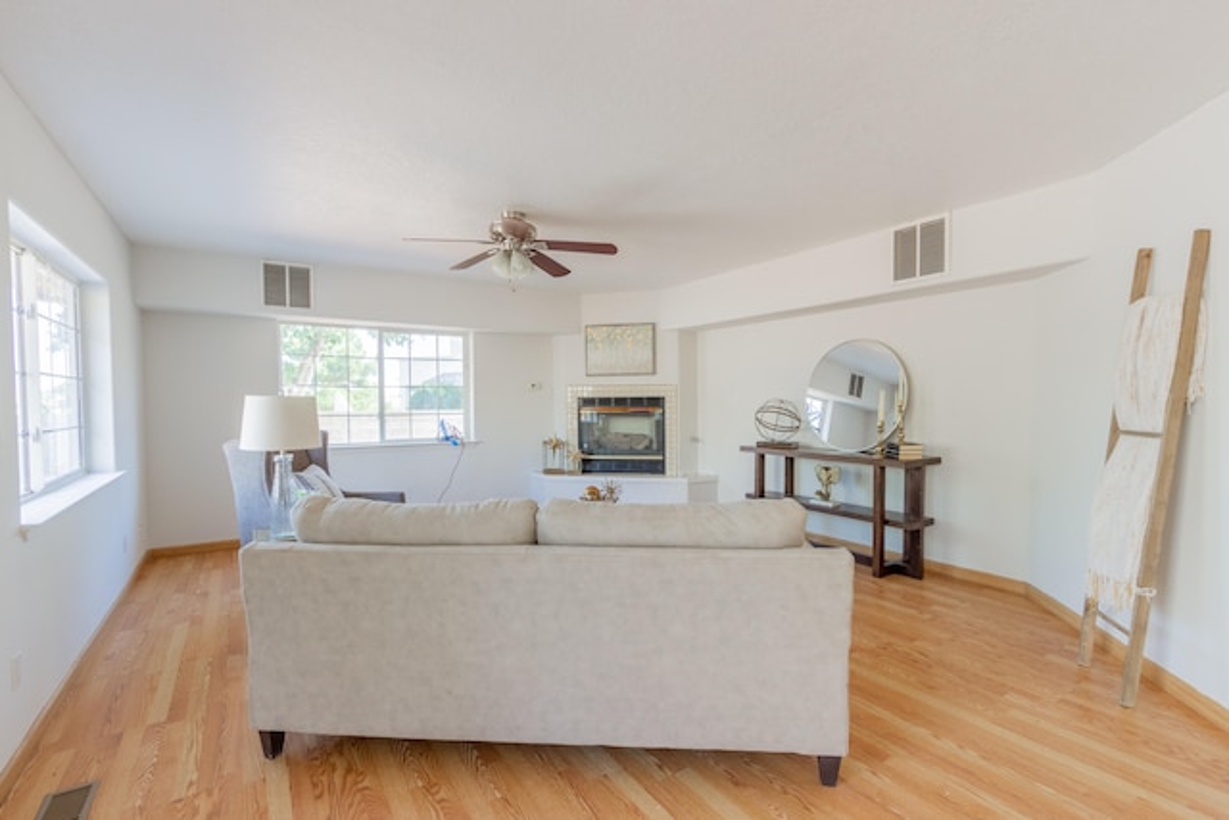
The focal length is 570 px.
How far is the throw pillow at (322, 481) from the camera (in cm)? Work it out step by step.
Endpoints: (310, 464), (337, 497)
Physical size ≈ 26.4 cm
Size in pixels = √((337 - 310)² + (497 - 464)²) = 43 px
Distance = focal length · physical size / size in pixels = 570 · 26.4 / 43 = 350.0 cm
